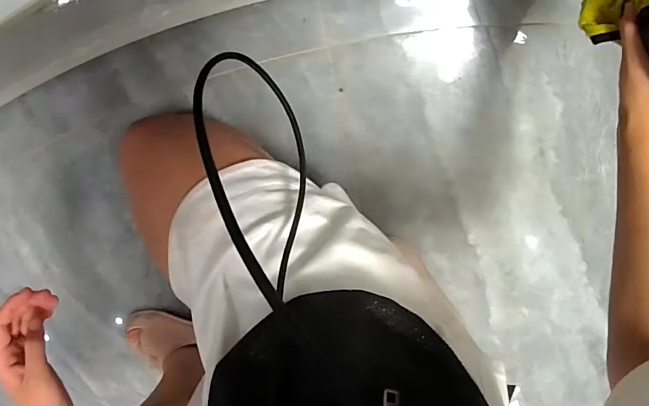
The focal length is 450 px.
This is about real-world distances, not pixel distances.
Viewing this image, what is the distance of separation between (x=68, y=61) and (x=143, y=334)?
1.510ft

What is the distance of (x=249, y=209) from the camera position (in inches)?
15.33

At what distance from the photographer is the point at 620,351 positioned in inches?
11.79

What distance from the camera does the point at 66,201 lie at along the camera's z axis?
61.0cm

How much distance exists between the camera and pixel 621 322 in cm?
30.2

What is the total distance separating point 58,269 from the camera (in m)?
0.647

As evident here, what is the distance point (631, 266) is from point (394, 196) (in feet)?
1.148

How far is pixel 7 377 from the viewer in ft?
0.875

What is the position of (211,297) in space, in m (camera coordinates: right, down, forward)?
(-0.100, 0.079, 0.377)

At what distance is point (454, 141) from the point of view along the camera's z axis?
1.891ft

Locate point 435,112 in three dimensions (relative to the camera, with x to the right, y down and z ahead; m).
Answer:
(0.138, -0.120, 0.558)

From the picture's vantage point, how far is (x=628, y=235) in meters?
0.310

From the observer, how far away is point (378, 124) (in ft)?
1.862

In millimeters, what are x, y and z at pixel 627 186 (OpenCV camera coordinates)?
(250, -27, 315)
